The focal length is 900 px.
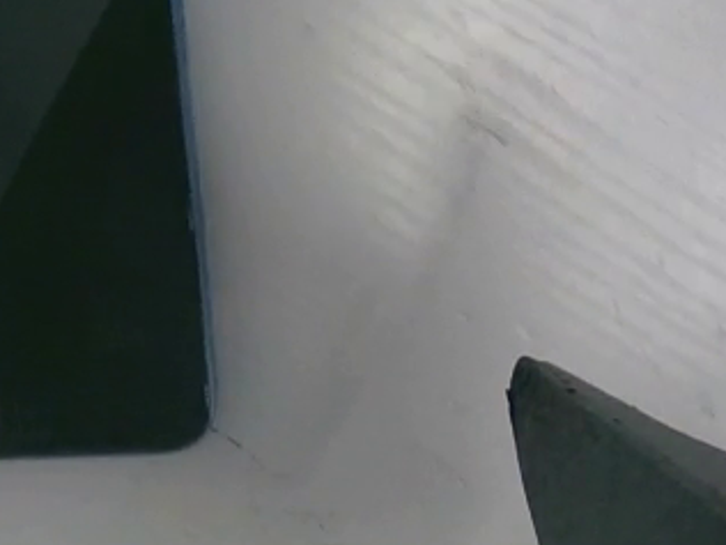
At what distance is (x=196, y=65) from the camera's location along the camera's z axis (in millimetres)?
180

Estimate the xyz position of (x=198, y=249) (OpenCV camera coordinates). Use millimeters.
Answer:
(-34, -5, 184)

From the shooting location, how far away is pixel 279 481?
204mm

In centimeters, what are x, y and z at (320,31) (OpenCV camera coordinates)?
(-0.9, -4.8, 18.0)

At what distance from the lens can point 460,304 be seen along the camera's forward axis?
19.5cm

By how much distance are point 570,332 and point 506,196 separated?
32 mm

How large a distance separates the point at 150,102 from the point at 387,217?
54 millimetres

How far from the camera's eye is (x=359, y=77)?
18.3 centimetres

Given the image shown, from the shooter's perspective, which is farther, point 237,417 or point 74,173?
point 237,417

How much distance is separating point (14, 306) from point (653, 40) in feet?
0.46

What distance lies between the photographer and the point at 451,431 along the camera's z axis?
203 millimetres

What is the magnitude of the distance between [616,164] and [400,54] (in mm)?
50

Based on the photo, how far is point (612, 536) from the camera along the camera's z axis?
0.364 feet

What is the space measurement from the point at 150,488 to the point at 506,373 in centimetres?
8.5

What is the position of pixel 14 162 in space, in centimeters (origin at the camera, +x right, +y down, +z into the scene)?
(-7.1, -2.3, 17.6)

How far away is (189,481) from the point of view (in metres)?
0.20

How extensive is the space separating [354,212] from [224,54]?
4.2 cm

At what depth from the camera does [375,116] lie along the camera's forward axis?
0.18 metres

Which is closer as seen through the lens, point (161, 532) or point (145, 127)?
point (145, 127)

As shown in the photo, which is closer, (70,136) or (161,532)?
(70,136)

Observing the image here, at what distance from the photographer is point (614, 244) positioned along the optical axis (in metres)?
0.20
